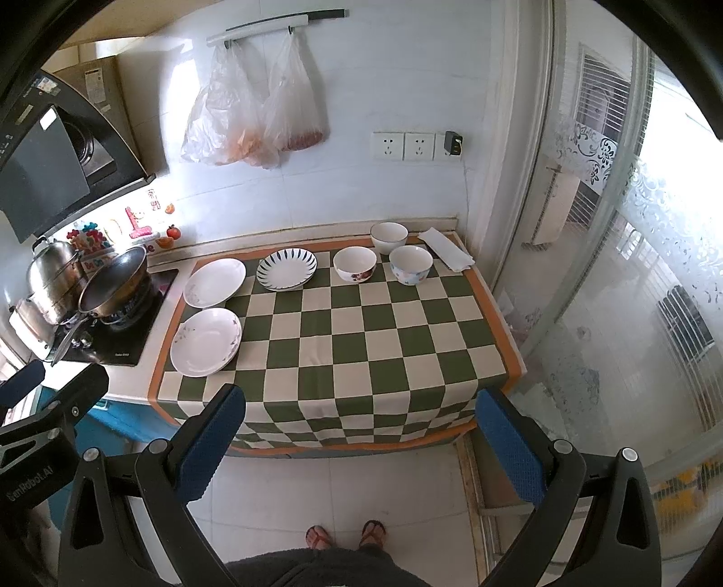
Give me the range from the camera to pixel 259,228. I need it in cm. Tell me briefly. Measured from the camera, pixel 259,228 is 84.4 centimeters away.
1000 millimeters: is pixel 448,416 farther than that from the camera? No.
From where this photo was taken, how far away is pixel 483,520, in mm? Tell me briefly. Relative to the camera, pixel 483,520 sits at a depth of 838 millimeters.
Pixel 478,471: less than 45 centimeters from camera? No.
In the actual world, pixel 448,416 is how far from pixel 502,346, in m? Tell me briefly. From pixel 448,416 to pixel 502,346 it is 0.220 meters.
